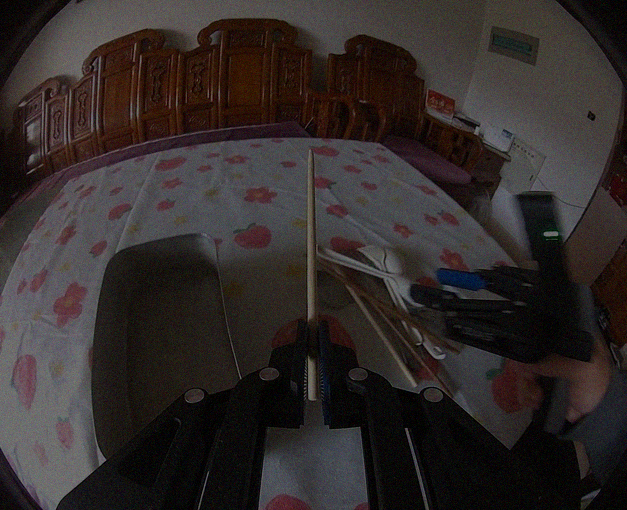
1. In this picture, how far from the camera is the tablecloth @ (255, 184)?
0.407 m.
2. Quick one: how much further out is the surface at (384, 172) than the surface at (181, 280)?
0.290 m.
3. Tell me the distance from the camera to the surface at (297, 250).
0.305 m.
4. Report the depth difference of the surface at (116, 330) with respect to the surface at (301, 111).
-0.940 m.
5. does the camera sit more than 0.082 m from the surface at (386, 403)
No.
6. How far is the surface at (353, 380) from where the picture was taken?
0.073 m.
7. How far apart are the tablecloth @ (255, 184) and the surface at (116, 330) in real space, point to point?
0.328 m.
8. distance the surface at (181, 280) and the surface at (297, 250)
0.147 m.
